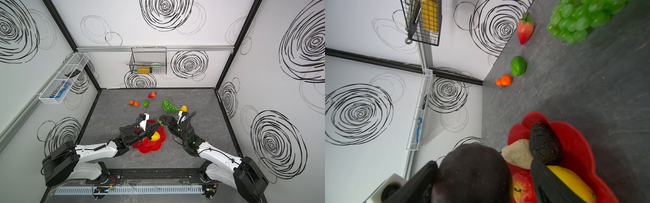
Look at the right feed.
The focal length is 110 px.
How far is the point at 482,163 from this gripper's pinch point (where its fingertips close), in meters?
0.010

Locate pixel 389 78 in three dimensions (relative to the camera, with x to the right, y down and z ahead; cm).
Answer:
(-60.6, -13.5, 73.1)

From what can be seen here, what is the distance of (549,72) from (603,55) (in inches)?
4.11

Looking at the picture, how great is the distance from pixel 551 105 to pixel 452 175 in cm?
26.5

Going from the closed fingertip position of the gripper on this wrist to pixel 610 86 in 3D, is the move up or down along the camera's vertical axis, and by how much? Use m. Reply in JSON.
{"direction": "up", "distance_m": 0.071}

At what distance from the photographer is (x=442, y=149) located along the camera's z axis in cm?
69.2

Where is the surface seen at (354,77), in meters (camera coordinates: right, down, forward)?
(-0.765, -0.127, 0.672)

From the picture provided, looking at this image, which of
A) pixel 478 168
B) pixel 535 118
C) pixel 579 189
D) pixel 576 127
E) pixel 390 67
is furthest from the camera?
pixel 390 67

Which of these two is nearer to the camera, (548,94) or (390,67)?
(548,94)

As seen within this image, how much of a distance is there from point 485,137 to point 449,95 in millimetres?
385

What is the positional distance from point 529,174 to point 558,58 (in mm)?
254

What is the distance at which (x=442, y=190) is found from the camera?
78mm

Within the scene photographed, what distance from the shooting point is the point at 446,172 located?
0.084 m

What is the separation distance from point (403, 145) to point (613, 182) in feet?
2.622

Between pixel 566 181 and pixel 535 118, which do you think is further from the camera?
pixel 535 118

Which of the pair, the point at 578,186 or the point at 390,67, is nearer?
the point at 578,186

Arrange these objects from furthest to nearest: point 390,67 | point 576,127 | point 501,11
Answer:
point 390,67, point 501,11, point 576,127

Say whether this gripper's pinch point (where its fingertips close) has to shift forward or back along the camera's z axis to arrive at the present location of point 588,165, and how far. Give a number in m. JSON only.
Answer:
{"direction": "forward", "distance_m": 0.065}

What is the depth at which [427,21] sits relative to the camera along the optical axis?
33.1cm

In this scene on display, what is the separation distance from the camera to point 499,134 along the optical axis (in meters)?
0.501

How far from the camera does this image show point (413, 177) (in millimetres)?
74

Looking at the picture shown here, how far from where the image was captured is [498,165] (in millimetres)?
88

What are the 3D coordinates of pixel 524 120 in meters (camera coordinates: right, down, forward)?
(0.101, 0.045, 0.281)

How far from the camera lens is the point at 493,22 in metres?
0.522

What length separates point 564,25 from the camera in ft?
0.697

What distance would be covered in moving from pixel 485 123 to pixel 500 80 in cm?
28.7

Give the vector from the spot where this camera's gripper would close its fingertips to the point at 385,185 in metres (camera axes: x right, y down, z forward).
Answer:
(-0.124, 0.051, 0.050)
